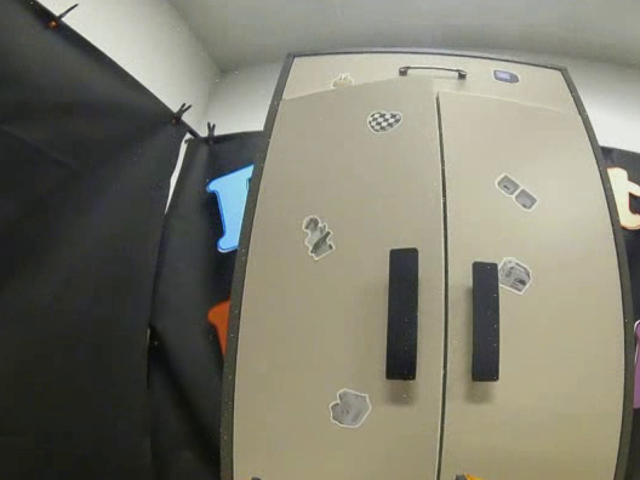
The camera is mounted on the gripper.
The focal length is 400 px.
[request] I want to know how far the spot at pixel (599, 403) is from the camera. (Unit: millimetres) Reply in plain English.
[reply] Looking through the camera, the spot at pixel (599, 403) is about 332mm away.
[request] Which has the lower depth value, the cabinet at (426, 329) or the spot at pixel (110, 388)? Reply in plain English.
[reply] When the cabinet at (426, 329) and the spot at pixel (110, 388) are compared by distance to the camera, the closer is the cabinet at (426, 329).
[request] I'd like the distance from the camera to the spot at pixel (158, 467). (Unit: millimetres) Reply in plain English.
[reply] Seen from the camera, the spot at pixel (158, 467) lies at a depth of 810mm.
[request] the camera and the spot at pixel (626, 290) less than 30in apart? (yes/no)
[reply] yes
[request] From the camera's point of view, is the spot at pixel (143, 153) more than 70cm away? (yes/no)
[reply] yes
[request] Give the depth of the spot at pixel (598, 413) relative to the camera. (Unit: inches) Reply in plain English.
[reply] The camera sees the spot at pixel (598, 413) at a depth of 12.9in.
